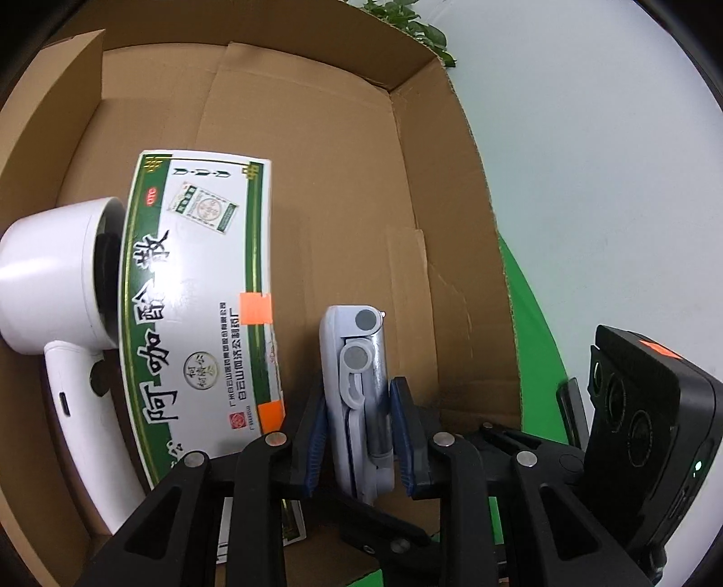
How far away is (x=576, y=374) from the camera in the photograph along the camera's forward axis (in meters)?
0.442

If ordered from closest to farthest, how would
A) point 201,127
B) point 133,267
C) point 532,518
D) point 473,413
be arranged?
point 532,518 < point 133,267 < point 201,127 < point 473,413

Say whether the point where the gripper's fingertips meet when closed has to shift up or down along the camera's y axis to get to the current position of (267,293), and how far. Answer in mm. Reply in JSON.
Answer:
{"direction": "up", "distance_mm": 42}

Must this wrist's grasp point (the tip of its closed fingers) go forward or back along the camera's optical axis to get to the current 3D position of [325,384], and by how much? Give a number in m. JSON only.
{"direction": "back", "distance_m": 0.024}

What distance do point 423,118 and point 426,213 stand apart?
0.299ft

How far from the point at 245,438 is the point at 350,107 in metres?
0.242

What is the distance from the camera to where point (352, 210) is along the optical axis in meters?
0.178

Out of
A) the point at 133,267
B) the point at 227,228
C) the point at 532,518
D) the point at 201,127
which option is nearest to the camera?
the point at 532,518

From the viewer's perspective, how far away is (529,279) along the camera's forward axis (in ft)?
1.698

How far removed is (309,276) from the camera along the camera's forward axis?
0.155 meters

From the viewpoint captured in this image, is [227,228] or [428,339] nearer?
[227,228]

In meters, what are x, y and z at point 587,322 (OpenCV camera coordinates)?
(0.447, 0.019, 0.419)

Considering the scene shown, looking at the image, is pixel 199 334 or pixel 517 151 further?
pixel 517 151

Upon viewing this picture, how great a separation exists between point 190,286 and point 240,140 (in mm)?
108

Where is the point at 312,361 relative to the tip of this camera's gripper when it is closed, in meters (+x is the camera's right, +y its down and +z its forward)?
(-0.027, -0.008, 0.019)

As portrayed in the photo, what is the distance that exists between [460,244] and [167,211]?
0.581 feet

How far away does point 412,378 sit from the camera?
19.3 cm

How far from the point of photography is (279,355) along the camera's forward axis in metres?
0.139

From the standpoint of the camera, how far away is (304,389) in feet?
0.474

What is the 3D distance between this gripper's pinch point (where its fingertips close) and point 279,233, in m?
0.093

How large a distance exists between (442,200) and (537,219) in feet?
1.443

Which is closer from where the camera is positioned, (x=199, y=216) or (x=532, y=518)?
(x=532, y=518)

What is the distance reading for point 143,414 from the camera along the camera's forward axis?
0.069 meters

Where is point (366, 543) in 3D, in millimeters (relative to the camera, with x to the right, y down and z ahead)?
(2, 98, 88)

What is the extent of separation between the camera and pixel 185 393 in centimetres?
8.0

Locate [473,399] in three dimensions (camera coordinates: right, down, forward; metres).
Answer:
(0.080, 0.063, 0.184)
